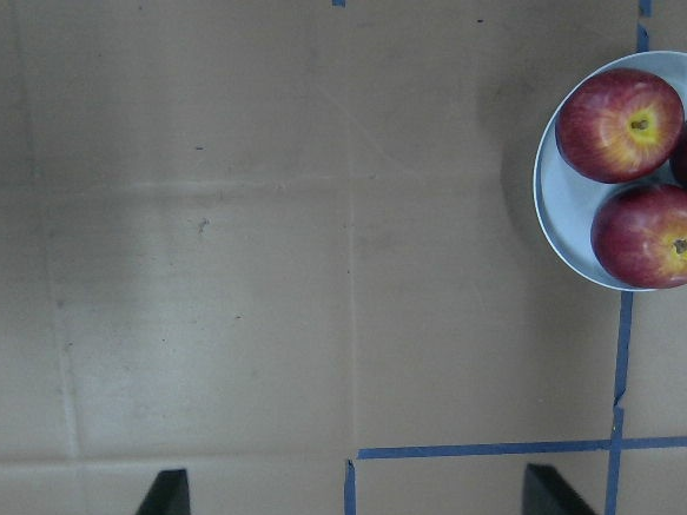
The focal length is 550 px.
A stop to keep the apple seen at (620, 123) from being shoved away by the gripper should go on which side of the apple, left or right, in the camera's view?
Right.
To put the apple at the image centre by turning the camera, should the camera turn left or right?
Right.
